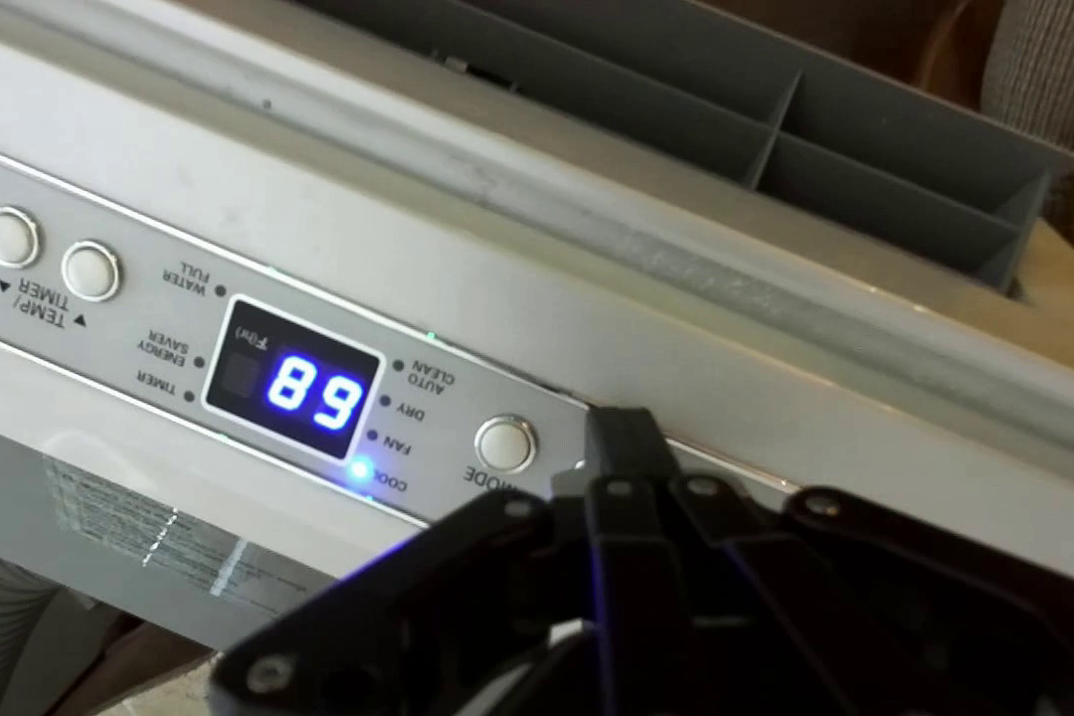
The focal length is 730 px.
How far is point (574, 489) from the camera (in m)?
0.18
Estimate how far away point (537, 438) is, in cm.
18.3
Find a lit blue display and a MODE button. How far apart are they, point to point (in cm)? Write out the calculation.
Lit blue display: pixel (295, 377), depth ≈ 18.7 cm
MODE button: pixel (504, 445), depth ≈ 18.4 cm
Gap in the image plane ≈ 5.6 cm
Depth gap = 18.7 - 18.4 = 0.3 cm
Distance = √(gap in the image plane² + depth gap²) = √(5.6² + 0.3²) = 5.6 cm
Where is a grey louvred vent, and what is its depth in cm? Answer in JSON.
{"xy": [777, 130], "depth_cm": 21.8}
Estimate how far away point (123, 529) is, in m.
0.26
